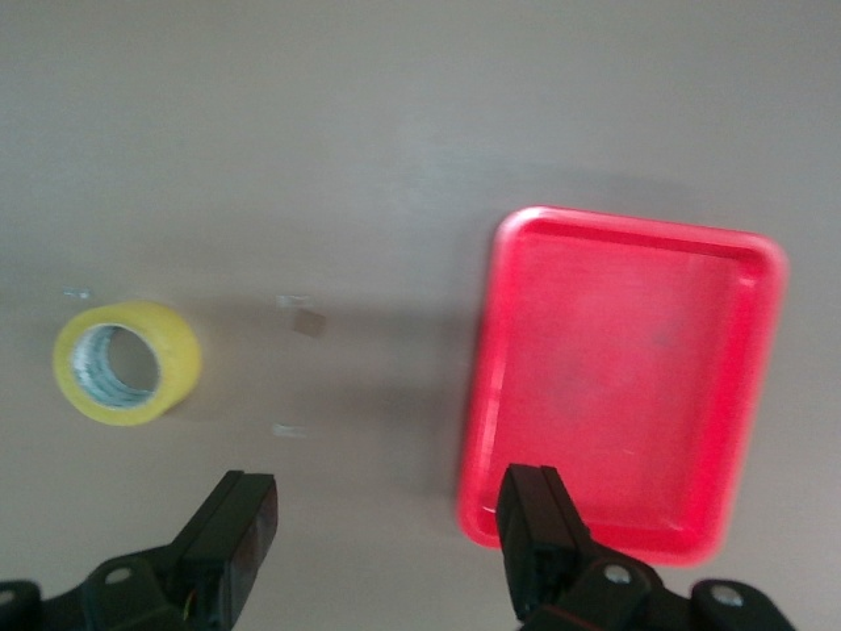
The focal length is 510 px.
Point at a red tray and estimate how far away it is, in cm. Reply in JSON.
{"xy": [628, 327], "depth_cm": 49.2}
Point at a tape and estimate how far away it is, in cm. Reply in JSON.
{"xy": [86, 377], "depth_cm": 45.9}
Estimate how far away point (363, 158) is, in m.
0.466
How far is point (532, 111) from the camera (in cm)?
46.1
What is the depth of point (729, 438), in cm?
48.7
